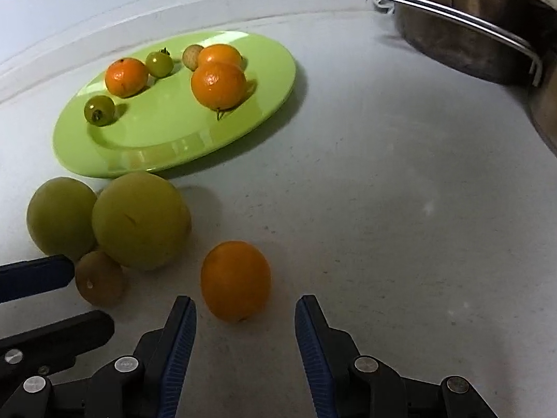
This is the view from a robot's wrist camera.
The width of the loose orange is 0.031m.
The distance from the camera to the loose orange is 0.128m.
